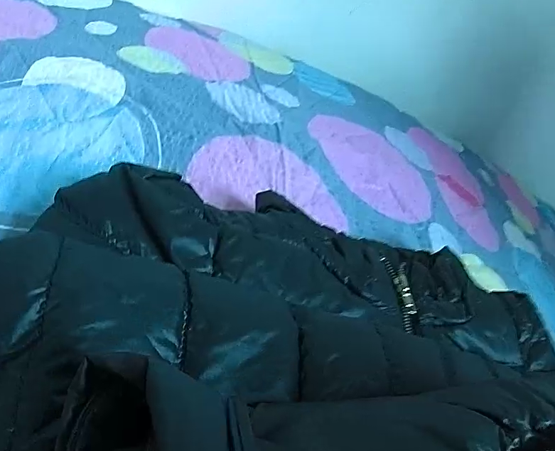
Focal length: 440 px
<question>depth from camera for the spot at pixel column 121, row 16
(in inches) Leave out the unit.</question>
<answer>17.8</answer>
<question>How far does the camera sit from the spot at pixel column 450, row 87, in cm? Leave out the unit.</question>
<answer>66.3</answer>
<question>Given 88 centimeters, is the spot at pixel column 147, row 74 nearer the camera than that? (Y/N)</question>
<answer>Y.</answer>
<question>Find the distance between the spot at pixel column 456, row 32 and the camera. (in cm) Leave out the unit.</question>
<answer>60.0</answer>
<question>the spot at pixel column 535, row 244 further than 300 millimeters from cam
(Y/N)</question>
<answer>Y.</answer>
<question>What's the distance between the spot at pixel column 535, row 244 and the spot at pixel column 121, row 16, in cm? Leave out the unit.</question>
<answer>65.0</answer>
